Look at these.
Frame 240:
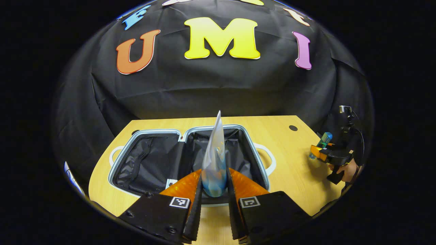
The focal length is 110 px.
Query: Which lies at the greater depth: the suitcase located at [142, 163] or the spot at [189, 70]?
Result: spot at [189, 70]
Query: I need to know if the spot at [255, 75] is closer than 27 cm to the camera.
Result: Nope
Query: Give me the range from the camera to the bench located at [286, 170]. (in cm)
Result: 27.0
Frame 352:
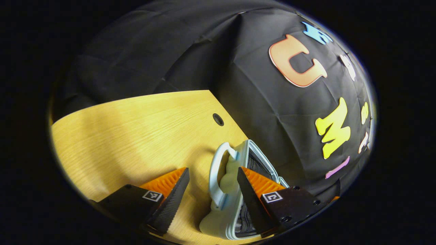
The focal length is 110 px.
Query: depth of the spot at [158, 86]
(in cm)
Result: 45.6
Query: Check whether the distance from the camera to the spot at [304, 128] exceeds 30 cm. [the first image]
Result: Yep
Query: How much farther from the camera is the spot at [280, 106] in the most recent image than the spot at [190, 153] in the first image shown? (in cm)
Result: 6.3
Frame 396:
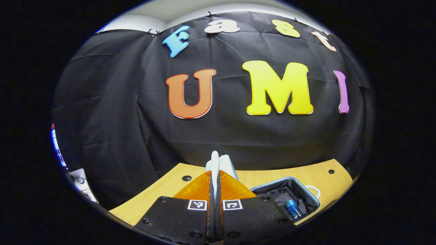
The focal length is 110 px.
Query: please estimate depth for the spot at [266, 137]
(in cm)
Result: 45.5
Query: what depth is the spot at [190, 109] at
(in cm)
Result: 54.1
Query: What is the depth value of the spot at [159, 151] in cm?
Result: 64.6
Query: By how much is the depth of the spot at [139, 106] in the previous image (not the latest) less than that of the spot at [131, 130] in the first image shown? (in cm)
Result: 31.6
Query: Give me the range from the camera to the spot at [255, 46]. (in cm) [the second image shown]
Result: 31.6
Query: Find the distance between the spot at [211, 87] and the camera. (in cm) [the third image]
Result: 49.6
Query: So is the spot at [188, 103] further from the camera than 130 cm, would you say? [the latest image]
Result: Nope
